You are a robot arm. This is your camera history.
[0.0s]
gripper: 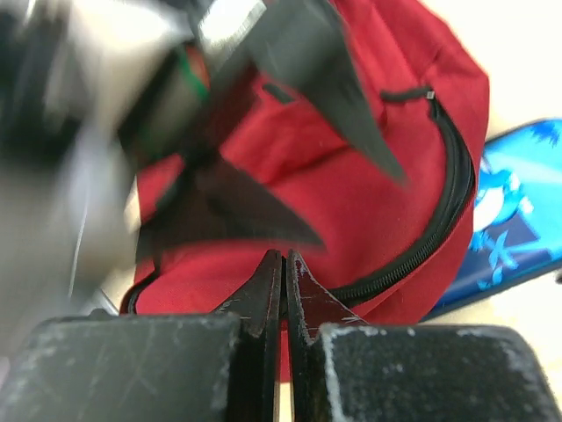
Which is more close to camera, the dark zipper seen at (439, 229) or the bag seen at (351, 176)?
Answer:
the dark zipper
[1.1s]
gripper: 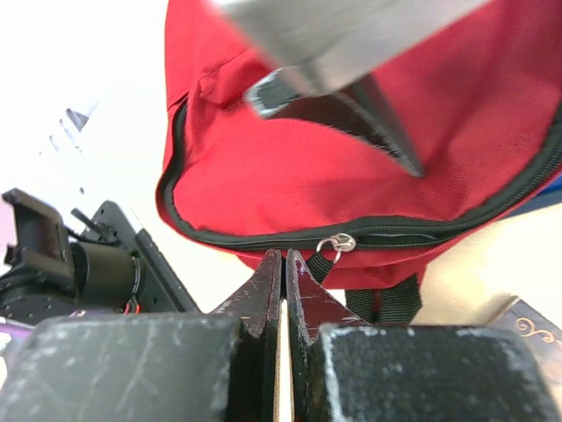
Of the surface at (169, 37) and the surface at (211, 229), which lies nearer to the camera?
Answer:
the surface at (211, 229)
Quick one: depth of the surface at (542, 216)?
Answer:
~0.206 m
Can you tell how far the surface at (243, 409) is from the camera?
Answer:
~0.045 m
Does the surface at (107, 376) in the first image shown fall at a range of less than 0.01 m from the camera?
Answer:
no
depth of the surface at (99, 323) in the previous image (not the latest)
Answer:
~0.034 m
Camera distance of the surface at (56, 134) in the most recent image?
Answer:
~0.504 m
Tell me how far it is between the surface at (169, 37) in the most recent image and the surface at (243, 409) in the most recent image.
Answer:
~0.383 m
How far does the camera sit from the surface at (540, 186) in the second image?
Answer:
~0.159 m
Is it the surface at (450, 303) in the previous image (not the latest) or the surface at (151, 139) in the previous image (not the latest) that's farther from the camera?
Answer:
the surface at (450, 303) in the previous image (not the latest)
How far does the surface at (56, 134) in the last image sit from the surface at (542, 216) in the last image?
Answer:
~0.591 m
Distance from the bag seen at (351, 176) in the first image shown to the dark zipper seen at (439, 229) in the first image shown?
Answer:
~0.090 m
